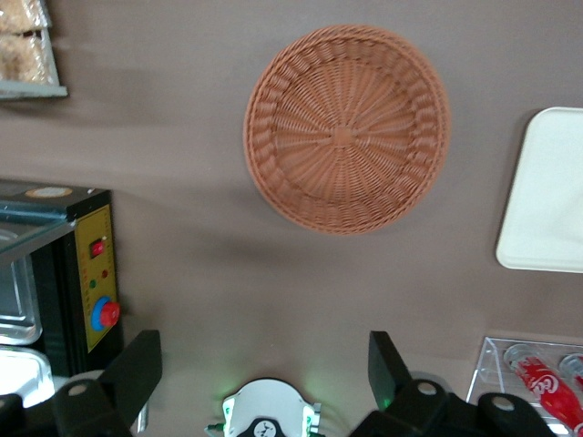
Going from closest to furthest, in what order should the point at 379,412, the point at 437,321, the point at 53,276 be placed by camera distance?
the point at 379,412
the point at 53,276
the point at 437,321

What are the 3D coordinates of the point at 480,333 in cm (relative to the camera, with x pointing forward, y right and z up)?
(65.8, 34.9, -20.7)

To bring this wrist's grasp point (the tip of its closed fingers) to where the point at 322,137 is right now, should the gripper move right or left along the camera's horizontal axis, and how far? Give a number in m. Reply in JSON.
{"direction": "right", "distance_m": 0.055}

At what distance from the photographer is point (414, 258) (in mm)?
617

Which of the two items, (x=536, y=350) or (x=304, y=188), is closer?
(x=304, y=188)

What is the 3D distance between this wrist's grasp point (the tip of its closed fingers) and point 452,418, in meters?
0.086

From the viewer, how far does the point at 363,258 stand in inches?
24.43

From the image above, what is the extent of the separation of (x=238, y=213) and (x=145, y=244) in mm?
181

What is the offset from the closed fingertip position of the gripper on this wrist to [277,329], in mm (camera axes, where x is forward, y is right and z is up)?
(510, -20, -149)

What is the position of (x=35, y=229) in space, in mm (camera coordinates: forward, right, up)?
(463, -342, -9)

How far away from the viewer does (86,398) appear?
101 mm

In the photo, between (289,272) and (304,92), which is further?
(289,272)

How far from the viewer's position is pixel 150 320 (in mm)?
679

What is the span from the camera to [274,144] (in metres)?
0.552

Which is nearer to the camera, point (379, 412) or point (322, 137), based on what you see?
point (379, 412)

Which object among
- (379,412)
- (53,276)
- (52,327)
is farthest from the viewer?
(52,327)

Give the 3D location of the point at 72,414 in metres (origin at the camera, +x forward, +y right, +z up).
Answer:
(0.094, -0.059, -0.051)

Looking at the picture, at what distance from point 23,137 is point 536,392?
94.3cm

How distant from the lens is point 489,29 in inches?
19.79

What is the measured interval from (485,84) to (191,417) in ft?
2.739

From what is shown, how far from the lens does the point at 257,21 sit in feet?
1.680

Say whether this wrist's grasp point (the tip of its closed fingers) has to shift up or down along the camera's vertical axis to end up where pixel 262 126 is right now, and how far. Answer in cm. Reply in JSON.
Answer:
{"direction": "up", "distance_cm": 19.7}

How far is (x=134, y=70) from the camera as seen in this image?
21.28 inches

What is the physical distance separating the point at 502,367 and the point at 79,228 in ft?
2.550

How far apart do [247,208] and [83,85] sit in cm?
32.0

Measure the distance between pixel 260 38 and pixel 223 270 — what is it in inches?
15.21

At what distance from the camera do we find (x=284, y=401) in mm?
670
